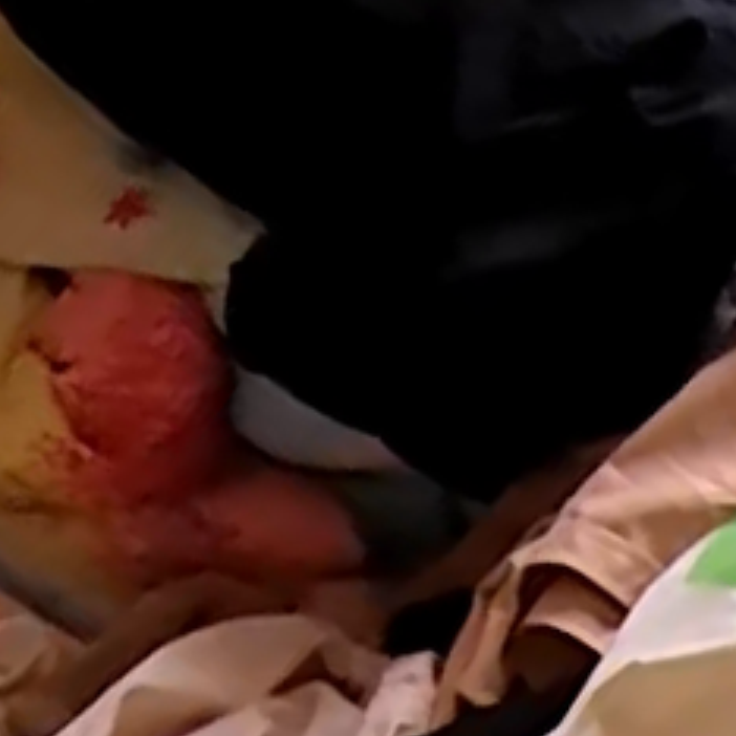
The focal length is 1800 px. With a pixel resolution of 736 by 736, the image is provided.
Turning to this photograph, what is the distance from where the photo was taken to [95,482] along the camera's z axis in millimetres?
925

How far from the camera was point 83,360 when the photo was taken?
3.148ft

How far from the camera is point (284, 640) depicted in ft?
2.775

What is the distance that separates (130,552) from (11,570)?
0.300 ft

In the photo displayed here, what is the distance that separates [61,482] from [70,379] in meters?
0.059

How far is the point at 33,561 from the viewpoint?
99.7cm

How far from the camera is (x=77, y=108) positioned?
939 mm

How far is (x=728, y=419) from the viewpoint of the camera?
31.13 inches

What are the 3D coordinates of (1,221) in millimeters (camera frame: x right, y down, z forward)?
(-192, -76, 984)

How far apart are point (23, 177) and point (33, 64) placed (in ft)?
0.198

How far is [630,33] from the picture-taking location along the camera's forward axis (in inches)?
35.55

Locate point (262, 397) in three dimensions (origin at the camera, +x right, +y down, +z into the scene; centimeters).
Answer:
(-5.3, 1.6, 92.1)

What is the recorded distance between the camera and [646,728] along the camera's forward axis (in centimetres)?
64.0

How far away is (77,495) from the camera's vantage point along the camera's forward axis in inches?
36.39

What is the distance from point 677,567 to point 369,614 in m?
0.201

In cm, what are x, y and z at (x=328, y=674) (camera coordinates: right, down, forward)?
(-1.9, 14.3, 83.6)
